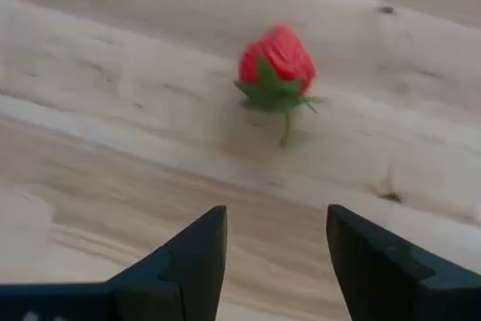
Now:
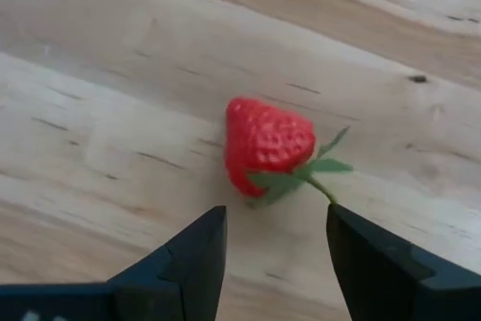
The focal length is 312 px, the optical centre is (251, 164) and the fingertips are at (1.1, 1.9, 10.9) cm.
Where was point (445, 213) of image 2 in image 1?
[417, 123]
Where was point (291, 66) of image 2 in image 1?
[284, 7]
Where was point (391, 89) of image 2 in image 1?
[364, 20]
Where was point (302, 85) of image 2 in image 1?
[293, 22]
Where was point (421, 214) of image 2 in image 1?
[397, 125]
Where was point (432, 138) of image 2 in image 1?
[401, 60]
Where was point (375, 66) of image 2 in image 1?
[350, 2]
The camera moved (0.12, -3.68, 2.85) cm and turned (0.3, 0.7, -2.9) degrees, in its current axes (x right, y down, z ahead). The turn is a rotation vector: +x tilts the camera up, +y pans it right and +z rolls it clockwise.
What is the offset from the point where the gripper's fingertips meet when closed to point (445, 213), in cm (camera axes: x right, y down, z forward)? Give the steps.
In image 1: (417, 123)
Lens distortion: small
Corrected for the turn = (417, 123) rotated by (-0.3, -0.7, 2.9) degrees = (414, 133)
Parallax in y = 133 - 213 = -80 px
Pixels from centre = 133 - 164 = -31 px
Depth = (focal length * move down - pixels from centre * move ahead) / parallax = (312 * (-3.68) - (-31) * 2.85) / (-80) = (-1148.16 - (-88.35)) / (-80) = -1059.81 / (-80) = 13.2 cm
Right of the camera = (x - centre x) * depth / focal length = (445 - 251) * 13.2 / 312 = 8.2 cm
Down from the camera = (y - centre y) * depth / focal length = (213 - 164) * 13.2 / 312 = 2.1 cm
Offset = (right, down, depth) - fingertips = (8.2, 2.1, 13.2) - (1.1, 1.9, 10.9) = (7.1, 0.2, 2.3) cm
Between the fingers? no
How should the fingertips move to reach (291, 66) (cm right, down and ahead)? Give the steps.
In image 1: (284, 7)
Lens distortion: small
Corrected for the turn = (284, 7) rotated by (-0.3, -0.7, 2.9) degrees = (288, 11)
Parallax in y = 11 - 66 = -55 px
Pixels from centre = 11 - 164 = -153 px
Depth = (focal length * move down - pixels from centre * move ahead) / parallax = (312 * (-3.68) - (-153) * 2.85) / (-55) = (-1148.16 - (-436.05)) / (-55) = -712.11 / (-55) = 12.9 cm
Right of the camera = (x - centre x) * depth / focal length = (291 - 251) * 12.9 / 312 = 1.7 cm
Down from the camera = (y - centre y) * depth / focal length = (66 - 164) * 12.9 / 312 = -4.1 cm
Offset = (right, down, depth) - fingertips = (1.7, -4.1, 12.9) - (1.1, 1.9, 10.9) = (0.6, -6.0, 2.0) cm
Between the fingers? no
